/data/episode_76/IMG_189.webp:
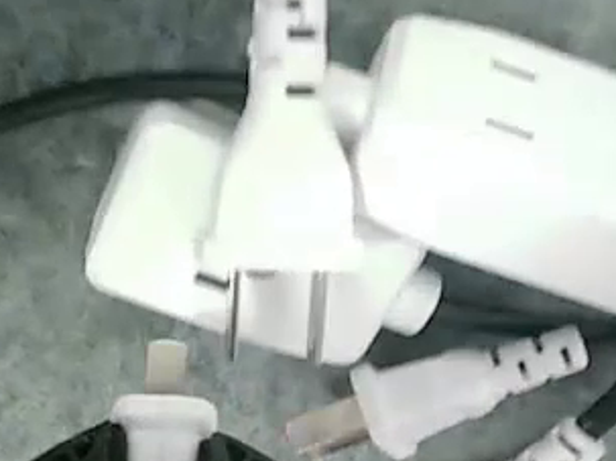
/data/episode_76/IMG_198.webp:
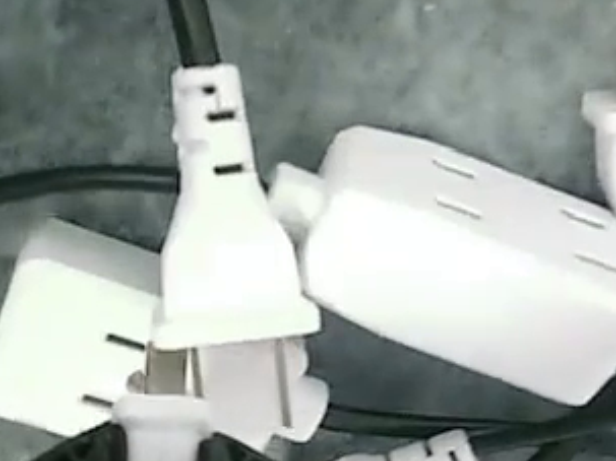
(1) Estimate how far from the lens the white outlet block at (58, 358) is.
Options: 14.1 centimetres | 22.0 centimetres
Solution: 14.1 centimetres
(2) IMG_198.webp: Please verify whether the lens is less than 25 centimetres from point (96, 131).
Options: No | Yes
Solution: Yes
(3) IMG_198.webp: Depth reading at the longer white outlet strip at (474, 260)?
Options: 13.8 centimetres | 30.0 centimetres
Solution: 13.8 centimetres
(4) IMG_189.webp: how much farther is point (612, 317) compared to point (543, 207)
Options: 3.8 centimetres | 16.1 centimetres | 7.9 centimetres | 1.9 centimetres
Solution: 3.8 centimetres
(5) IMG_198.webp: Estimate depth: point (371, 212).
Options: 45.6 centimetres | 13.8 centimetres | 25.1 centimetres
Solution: 13.8 centimetres
